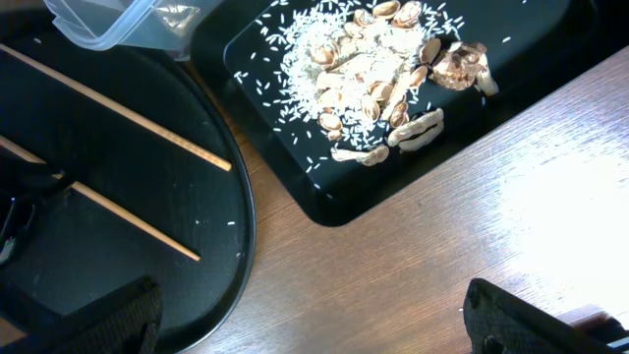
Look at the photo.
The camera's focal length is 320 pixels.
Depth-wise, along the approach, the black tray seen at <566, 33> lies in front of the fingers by 18.8 centimeters.
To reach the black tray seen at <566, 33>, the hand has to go right.
